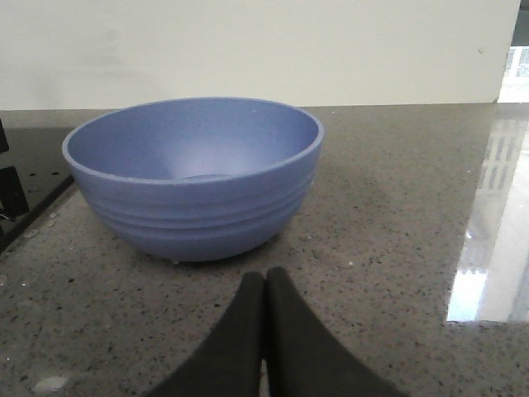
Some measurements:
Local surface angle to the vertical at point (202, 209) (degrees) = 12 deg
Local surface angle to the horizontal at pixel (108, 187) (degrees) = 82 deg
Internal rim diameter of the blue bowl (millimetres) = 142 mm
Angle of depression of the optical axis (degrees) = 28 deg
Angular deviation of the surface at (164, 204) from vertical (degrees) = 8 deg
